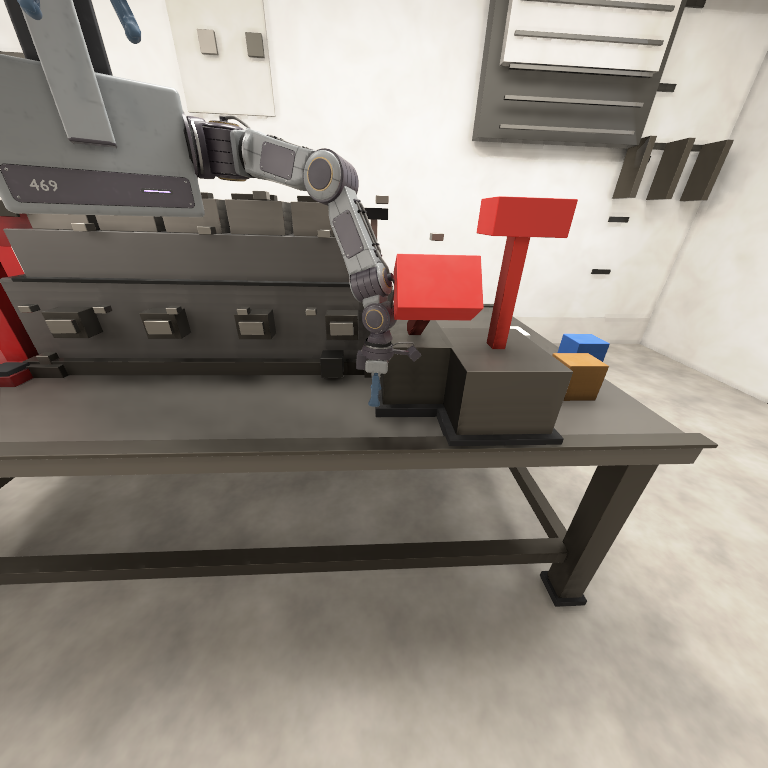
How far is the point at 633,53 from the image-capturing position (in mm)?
2391

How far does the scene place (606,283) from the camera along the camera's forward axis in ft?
11.33

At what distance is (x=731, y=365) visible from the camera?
2.86 meters

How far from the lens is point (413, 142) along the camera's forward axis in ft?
9.05

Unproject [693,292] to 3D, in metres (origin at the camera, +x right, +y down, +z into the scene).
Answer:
(3.164, -0.935, 3.190)

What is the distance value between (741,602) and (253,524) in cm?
203.2

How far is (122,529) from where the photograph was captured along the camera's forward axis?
4.665 feet

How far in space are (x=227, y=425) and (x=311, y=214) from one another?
2.114 feet

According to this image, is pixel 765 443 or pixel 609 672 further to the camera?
pixel 765 443

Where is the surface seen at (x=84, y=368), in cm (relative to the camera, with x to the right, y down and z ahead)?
(-97.6, -5.1, 101.7)

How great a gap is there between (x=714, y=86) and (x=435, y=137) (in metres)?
2.43

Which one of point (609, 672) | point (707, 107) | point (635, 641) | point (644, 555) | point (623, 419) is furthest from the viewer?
point (707, 107)

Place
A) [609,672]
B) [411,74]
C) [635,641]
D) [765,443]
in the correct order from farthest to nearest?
[411,74] > [765,443] > [635,641] > [609,672]

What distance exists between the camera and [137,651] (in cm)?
103.2

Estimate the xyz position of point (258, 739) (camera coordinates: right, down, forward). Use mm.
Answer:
(-349, 988, 867)

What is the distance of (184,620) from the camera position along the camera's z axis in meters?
1.11

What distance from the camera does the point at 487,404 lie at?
0.72m

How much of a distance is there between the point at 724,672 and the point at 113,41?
4.94m

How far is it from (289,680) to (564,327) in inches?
155.38

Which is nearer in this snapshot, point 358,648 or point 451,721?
point 451,721

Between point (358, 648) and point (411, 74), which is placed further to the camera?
point (411, 74)

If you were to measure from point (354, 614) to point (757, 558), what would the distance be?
1781mm

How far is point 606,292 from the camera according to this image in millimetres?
3502
